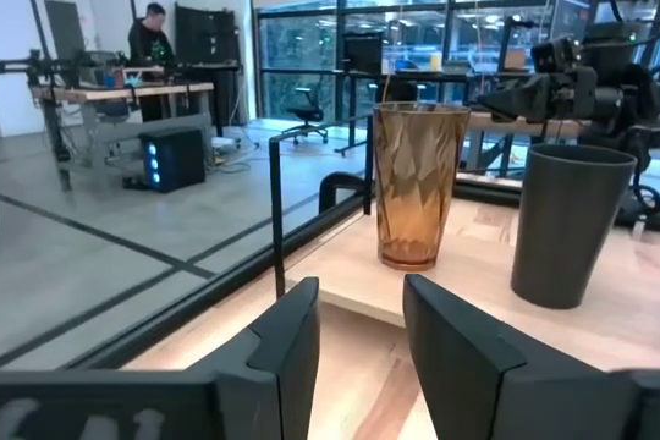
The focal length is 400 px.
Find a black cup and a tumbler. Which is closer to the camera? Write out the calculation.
Black cup: at (570, 220), depth ~ 30.2 cm
Tumbler: at (419, 183), depth ~ 35.5 cm
Depths: 30.2 < 35.5
Closer to the camera: black cup
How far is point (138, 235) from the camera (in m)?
2.562
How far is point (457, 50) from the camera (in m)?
4.355
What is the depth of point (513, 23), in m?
3.263
